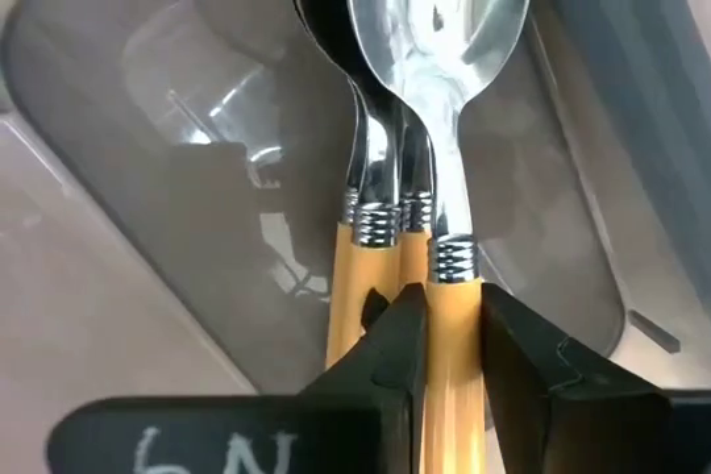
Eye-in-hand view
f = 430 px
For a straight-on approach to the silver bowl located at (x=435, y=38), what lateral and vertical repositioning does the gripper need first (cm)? 0.7 cm to the left / 6.2 cm up
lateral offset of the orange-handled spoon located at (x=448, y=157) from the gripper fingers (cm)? 0.4 cm to the left
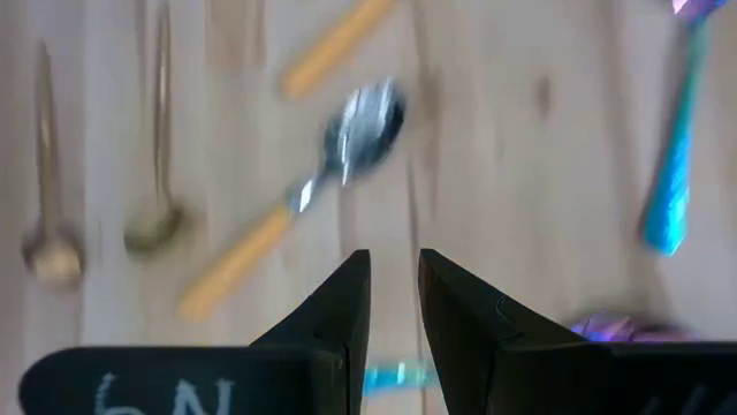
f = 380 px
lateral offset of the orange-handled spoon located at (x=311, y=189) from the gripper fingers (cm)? 4.4 cm to the left
